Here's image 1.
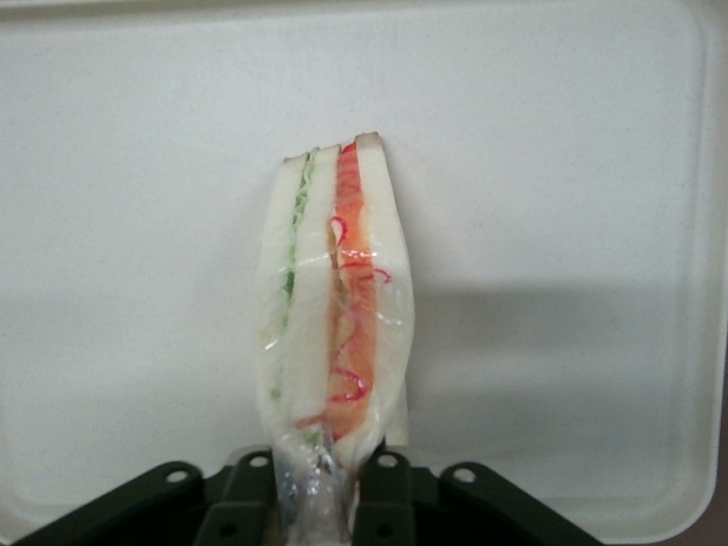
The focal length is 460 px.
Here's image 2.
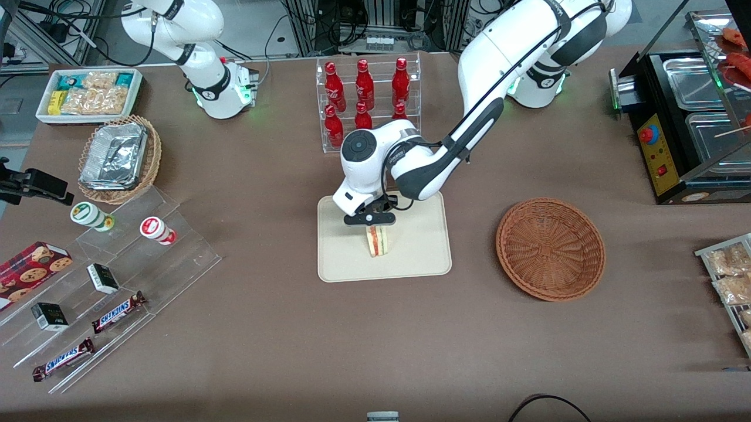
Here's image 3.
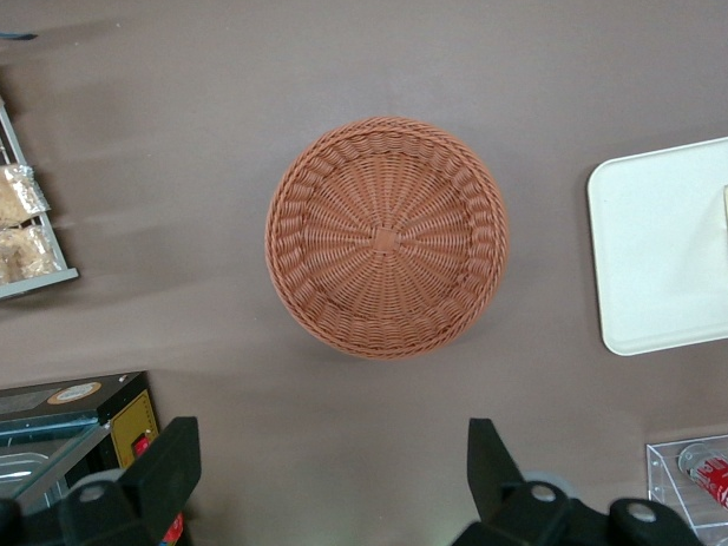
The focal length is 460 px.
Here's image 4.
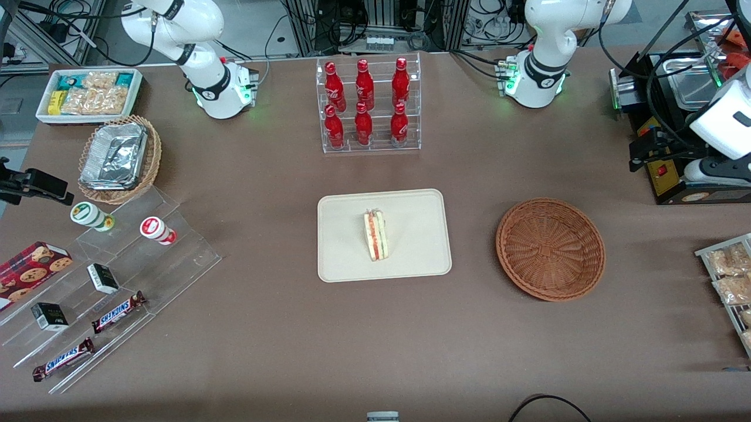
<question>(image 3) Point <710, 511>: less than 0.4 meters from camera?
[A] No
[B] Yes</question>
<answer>A</answer>
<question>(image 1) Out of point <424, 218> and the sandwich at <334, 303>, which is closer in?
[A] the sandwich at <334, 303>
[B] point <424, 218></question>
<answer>A</answer>
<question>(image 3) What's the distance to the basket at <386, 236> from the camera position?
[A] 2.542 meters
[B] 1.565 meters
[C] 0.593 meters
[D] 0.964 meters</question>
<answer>C</answer>
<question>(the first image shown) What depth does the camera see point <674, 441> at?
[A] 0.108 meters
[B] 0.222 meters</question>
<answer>B</answer>
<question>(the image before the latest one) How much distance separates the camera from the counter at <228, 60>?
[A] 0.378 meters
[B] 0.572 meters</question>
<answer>B</answer>
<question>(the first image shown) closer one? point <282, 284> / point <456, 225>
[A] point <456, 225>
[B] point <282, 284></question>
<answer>B</answer>
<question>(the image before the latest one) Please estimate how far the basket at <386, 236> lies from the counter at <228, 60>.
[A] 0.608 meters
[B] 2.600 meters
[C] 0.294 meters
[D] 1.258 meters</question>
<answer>C</answer>
